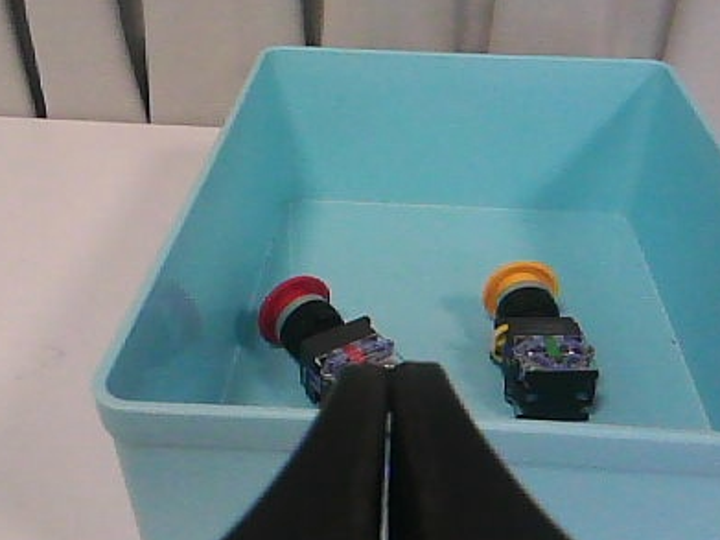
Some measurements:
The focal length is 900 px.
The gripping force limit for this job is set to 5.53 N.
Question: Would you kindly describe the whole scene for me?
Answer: A light blue open bin sits on a pale surface, with two push-button switches lying inside it, one with a red cap and one with a yellow-orange cap. Dark gripper fingers reach in from the bottom of the view, and pale vertical panels are visible behind the bin.

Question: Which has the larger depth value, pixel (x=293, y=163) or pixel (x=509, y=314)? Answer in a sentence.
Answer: Of pixel (x=293, y=163) and pixel (x=509, y=314), the more remote from the camera is pixel (x=293, y=163).

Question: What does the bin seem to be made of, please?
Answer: Smooth, rigid plastic

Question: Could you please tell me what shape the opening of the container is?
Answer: The opening is roughly rectangular with rounded corners.

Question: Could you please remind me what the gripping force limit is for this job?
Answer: The gripping force limit is 5.53 N.

